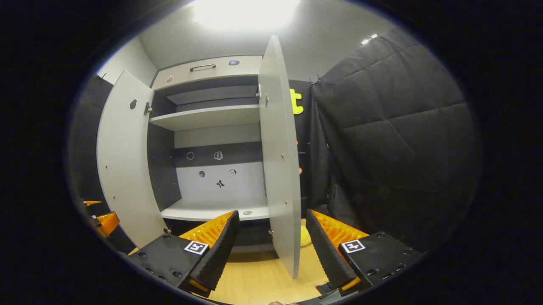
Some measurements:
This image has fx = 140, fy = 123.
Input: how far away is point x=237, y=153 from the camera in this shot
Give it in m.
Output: 0.255
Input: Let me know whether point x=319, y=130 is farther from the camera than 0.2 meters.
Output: Yep.
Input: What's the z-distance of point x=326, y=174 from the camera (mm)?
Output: 405
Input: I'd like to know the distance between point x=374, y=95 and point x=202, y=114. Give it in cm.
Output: 32.2
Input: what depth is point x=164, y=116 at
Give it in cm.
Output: 14.1
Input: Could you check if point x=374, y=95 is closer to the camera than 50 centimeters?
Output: Yep.
